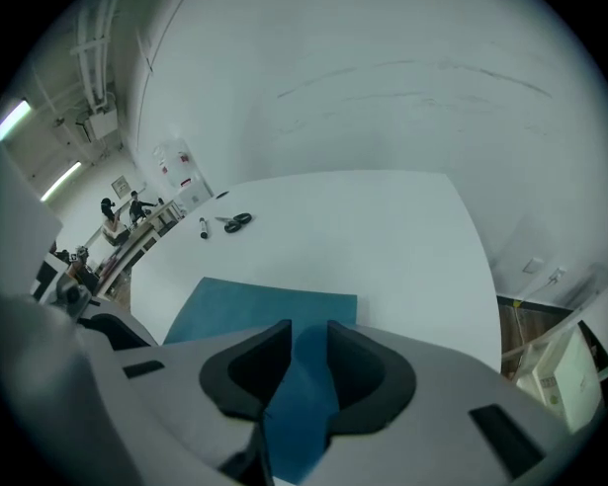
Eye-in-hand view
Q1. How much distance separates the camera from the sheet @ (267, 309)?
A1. About 134 mm.

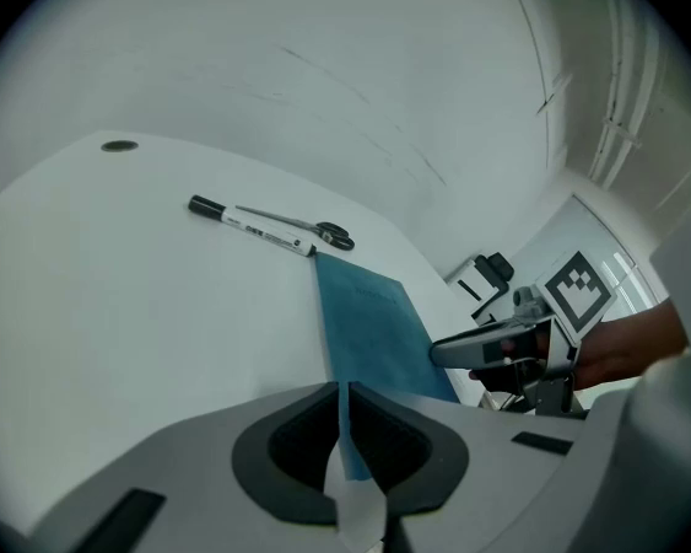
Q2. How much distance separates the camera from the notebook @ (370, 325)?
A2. About 165 mm.

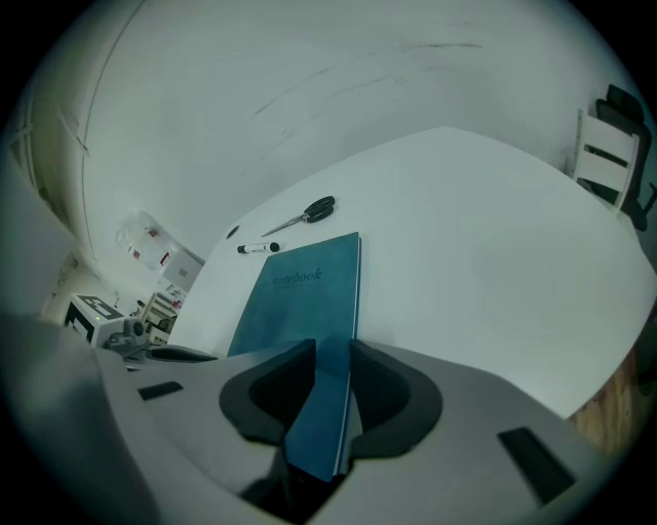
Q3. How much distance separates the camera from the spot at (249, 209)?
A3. About 771 mm.

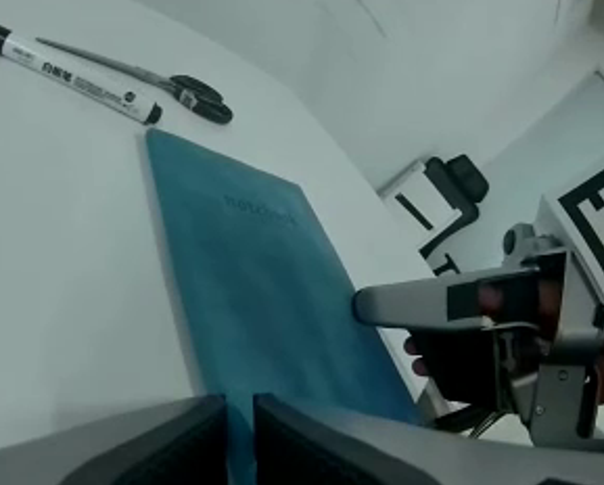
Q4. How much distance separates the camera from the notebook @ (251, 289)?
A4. About 159 mm.

